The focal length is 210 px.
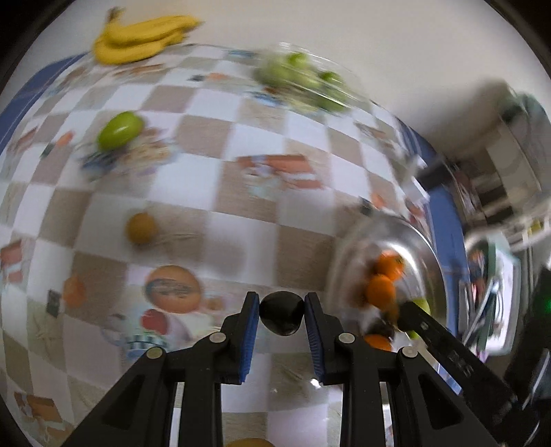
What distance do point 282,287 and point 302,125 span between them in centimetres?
22.3

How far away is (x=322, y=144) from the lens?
0.27m

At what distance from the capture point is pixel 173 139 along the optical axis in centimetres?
19.4

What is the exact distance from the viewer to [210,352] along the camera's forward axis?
66 millimetres

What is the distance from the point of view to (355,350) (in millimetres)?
65

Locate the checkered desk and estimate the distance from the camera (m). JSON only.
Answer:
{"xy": [261, 224], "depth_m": 0.203}

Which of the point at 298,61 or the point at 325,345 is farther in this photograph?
the point at 298,61

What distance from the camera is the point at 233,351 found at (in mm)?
69

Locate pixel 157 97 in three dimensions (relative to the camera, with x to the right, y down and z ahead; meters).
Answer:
(-0.163, -0.195, 0.199)

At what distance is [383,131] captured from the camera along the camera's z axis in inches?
14.13

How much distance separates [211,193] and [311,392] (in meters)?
0.22

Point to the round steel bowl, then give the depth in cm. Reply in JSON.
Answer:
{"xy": [422, 248], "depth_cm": 25.6}

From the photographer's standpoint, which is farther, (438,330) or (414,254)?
(414,254)

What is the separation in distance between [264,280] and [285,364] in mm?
82

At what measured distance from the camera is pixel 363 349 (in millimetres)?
65

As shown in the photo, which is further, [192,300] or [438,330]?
[192,300]

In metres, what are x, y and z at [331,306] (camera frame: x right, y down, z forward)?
(0.044, 0.055, 0.169)

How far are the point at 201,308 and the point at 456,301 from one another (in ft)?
1.49

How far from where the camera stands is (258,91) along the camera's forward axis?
26.1 cm
